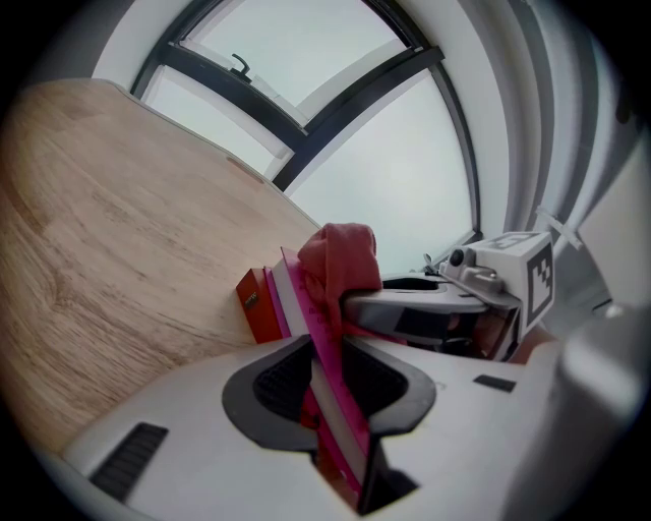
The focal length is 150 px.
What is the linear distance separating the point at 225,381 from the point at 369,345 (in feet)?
0.249

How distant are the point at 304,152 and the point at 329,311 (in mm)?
713

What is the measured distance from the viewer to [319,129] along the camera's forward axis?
1.766ft

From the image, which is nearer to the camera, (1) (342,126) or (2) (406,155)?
(1) (342,126)

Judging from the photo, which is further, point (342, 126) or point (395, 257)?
point (395, 257)

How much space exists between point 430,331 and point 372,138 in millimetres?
928

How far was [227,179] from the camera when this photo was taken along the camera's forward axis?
25.3cm

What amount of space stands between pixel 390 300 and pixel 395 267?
148.4 centimetres

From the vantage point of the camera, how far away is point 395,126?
63.5 cm

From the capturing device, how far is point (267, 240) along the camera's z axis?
235 mm

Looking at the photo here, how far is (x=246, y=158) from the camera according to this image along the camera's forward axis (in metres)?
0.618

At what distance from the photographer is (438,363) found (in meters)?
0.053

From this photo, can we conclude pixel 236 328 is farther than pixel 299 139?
No

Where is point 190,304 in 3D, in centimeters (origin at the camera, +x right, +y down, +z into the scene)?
(-10.9, 3.6, 9.8)

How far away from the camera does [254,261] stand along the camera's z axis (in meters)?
0.187

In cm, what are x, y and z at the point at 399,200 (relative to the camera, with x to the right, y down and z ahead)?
(50.0, -40.6, 95.3)

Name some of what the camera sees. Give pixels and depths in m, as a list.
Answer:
- pink book (323, 351): 0.106 m

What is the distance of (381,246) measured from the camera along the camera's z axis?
3.973ft
